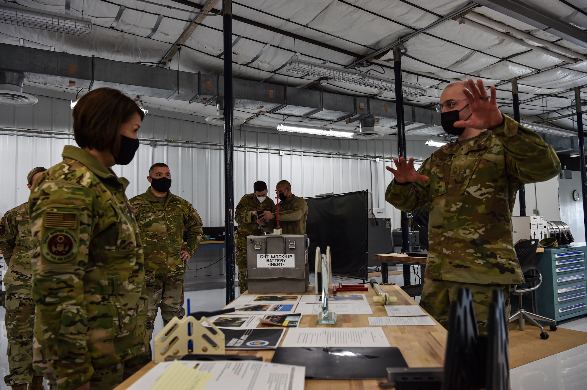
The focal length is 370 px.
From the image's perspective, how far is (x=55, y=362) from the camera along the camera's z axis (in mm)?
985

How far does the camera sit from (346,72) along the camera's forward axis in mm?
5516

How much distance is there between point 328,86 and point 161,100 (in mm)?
3166

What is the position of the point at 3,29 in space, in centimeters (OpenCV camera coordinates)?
(-366, -209, 465)

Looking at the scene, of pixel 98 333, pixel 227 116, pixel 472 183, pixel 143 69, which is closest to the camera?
pixel 98 333

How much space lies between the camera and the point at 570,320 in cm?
437

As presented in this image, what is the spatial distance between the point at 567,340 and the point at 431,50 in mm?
4218

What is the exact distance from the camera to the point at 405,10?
15.0 feet

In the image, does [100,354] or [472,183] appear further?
[472,183]

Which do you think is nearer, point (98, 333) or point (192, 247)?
point (98, 333)

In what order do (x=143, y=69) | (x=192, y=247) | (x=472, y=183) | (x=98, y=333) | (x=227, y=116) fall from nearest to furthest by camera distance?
(x=98, y=333)
(x=472, y=183)
(x=192, y=247)
(x=227, y=116)
(x=143, y=69)

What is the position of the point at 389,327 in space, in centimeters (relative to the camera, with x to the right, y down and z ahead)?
(33, 45, 126)

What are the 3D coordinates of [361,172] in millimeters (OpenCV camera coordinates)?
(1876, -631, 10136)

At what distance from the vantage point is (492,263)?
1469mm

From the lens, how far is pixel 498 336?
55cm

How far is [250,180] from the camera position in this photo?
865 centimetres

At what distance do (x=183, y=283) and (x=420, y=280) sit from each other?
3.04 m

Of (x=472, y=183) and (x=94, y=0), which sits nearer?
(x=472, y=183)

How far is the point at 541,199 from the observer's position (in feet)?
23.4

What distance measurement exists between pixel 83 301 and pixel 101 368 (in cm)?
24

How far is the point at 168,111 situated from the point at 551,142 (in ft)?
33.6

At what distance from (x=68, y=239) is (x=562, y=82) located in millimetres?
8624

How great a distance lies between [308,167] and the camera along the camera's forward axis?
946 centimetres
